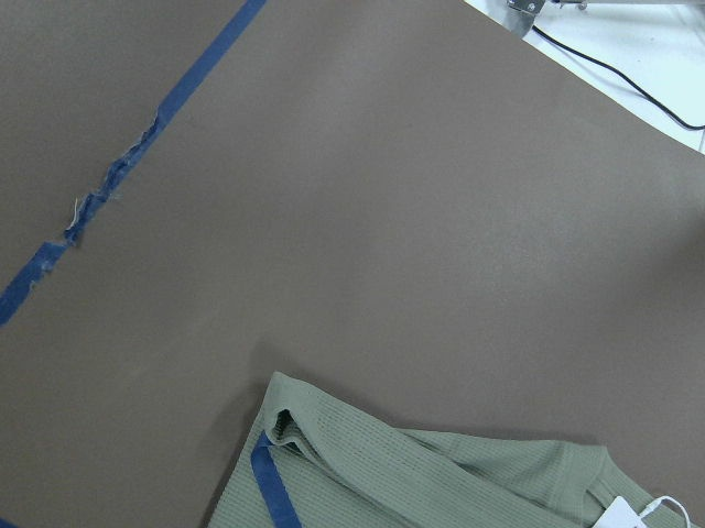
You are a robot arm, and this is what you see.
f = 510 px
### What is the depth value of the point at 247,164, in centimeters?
28.6 centimeters

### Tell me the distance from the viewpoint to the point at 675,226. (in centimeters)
35.7 centimeters

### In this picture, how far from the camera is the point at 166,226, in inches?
10.4 inches

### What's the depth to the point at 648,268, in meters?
0.340 meters

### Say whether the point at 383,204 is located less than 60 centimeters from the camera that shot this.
yes

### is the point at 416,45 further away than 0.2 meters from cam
yes

